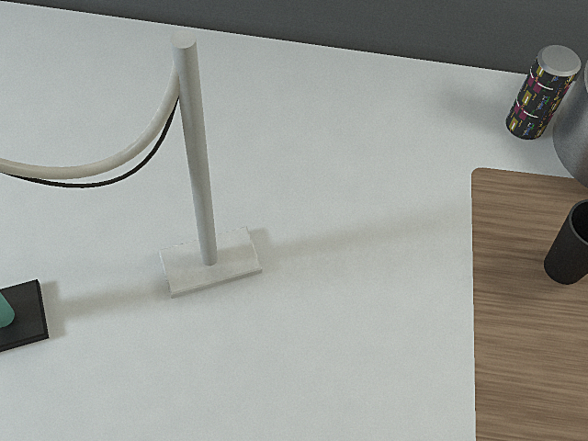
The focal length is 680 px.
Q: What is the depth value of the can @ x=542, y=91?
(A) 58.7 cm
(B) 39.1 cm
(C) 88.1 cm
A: (C) 88.1 cm
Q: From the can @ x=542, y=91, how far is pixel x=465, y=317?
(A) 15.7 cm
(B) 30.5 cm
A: (B) 30.5 cm
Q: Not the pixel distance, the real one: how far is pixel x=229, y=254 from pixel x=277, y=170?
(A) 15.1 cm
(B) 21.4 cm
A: (A) 15.1 cm
